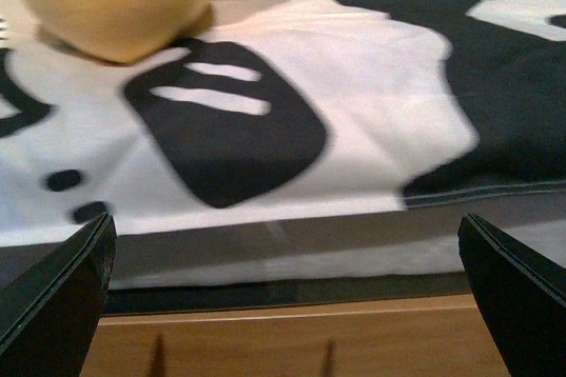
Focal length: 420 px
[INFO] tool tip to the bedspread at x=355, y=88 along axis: 9.6 centimetres.
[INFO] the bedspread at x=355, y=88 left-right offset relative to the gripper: Right by 3.9 centimetres.
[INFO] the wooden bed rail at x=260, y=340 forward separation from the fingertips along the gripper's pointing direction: 5.1 centimetres.
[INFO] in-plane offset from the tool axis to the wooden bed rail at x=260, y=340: Left by 0.3 centimetres, down by 12.1 centimetres.
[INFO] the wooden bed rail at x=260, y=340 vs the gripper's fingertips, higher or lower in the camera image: Lower.
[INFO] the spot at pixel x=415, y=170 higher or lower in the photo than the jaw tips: Higher.
